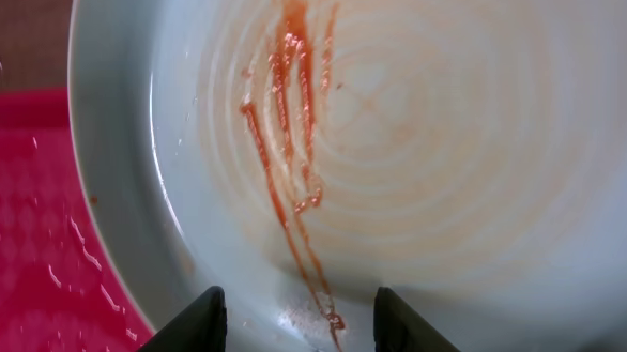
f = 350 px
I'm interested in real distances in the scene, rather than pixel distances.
Query: Distance, the point at (33, 11) to the point at (2, 336)?
Result: 0.172 metres
Query: Distance, the point at (21, 132) to the point at (401, 324)?
Result: 0.199 metres
Query: Distance, the point at (216, 309) to the point at (29, 31)?
Result: 0.182 metres
Query: hey which is further back, the point at (216, 309) or the point at (33, 11)
Result: the point at (33, 11)
Query: Depth of the point at (21, 132) from the viewer?
Result: 0.168 metres
Query: Can you tell how far the point at (29, 31) is from the camera?
Result: 0.169 metres
